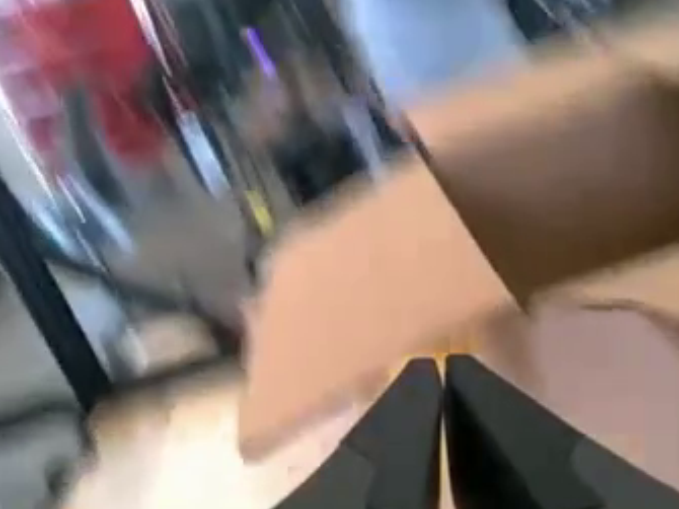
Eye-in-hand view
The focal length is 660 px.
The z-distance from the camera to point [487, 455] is 7.6 cm.
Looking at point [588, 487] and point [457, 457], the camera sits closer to point [588, 487].
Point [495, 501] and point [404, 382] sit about 2.2 cm from each other.
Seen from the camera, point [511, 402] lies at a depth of 8.2 cm.
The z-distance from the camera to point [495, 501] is 7.3 cm.
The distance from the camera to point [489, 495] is 7.6 cm.
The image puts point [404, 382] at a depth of 9.0 cm.
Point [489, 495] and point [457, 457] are 1.4 cm apart.
